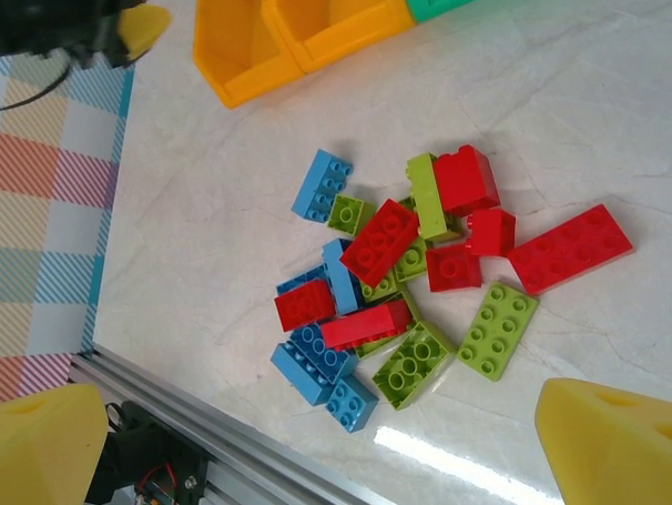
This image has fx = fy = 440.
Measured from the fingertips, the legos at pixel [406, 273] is 0.269 m away.
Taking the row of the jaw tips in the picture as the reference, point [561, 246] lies above it.
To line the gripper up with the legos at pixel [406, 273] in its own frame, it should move 0.073 m to the right and 0.107 m down.
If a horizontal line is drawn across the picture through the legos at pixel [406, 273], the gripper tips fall below it.
